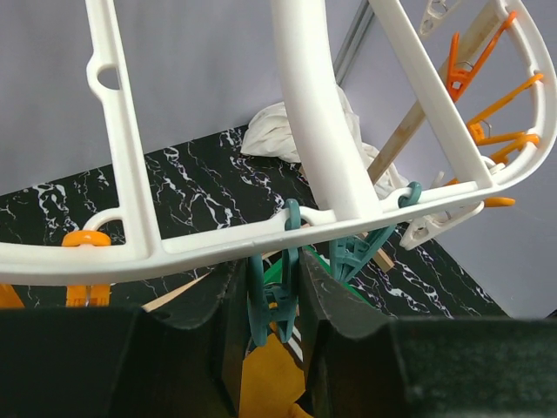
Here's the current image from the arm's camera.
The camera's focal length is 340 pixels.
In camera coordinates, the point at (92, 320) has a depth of 3.3 cm.
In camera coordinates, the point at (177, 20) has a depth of 47.4 cm.
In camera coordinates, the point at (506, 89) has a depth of 57.8 cm.
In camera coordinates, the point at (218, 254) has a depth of 10.6 cm.
